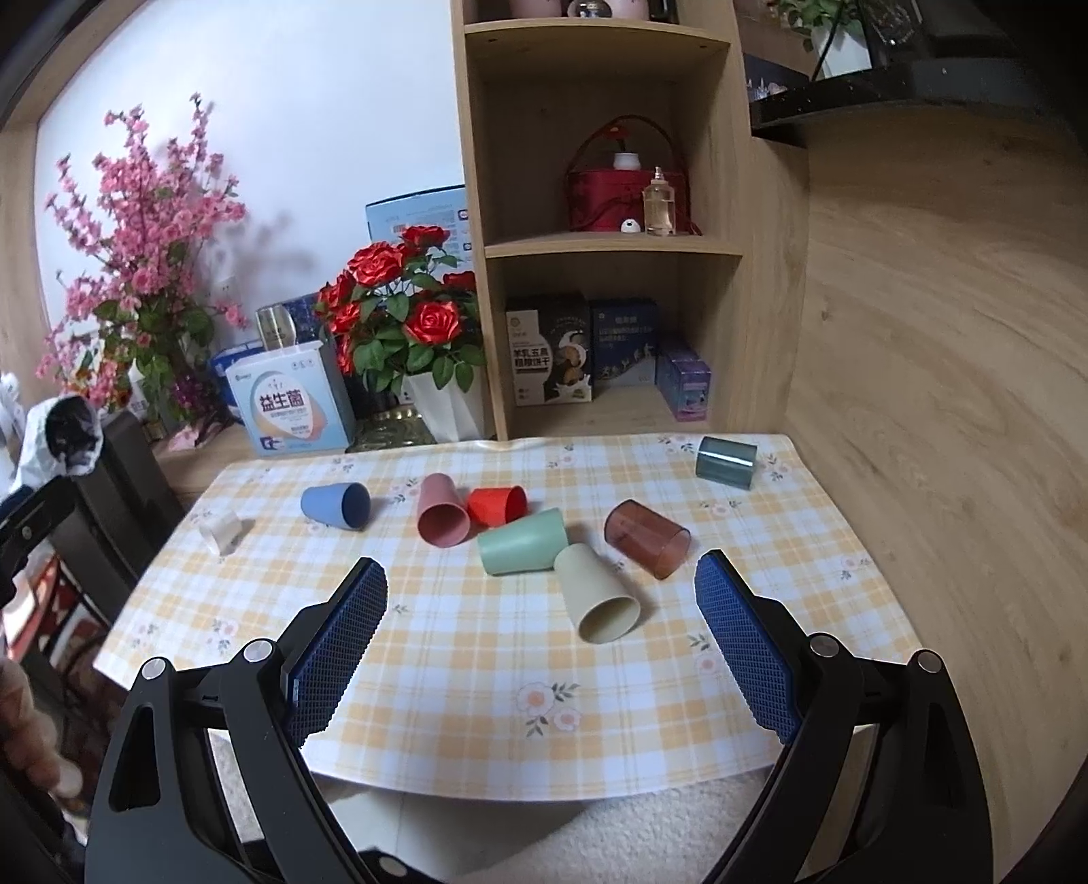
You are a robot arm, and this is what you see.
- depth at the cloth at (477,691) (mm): 377
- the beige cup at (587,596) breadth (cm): 6.2
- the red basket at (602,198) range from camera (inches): 27.5
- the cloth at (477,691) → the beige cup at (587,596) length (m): 0.151
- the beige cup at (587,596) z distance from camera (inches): 15.8
